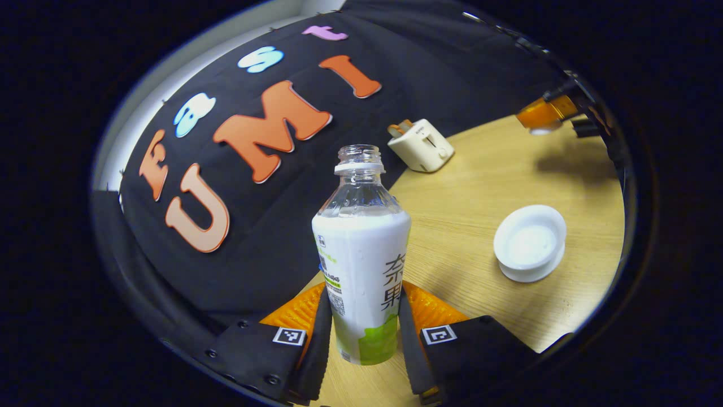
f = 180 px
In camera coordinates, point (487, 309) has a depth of 156 millimeters.
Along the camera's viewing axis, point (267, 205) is 566 millimeters out.
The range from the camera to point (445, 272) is 269 millimeters.
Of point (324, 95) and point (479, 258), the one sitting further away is point (324, 95).
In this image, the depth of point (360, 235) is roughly 86 millimeters.
